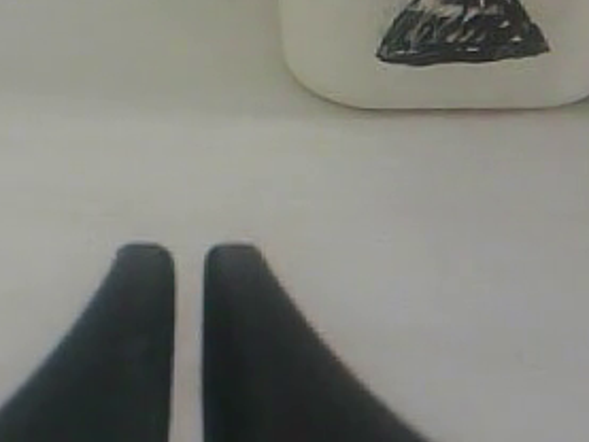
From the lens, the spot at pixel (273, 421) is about 81 mm away.
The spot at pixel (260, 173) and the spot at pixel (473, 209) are 89 mm apart.
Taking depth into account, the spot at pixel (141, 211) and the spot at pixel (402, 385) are 132 mm apart.
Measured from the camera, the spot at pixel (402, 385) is 365 mm away.
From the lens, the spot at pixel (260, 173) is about 454 mm away.
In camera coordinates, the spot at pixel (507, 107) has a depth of 487 mm.
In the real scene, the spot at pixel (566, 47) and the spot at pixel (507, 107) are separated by 38 mm, point to point.
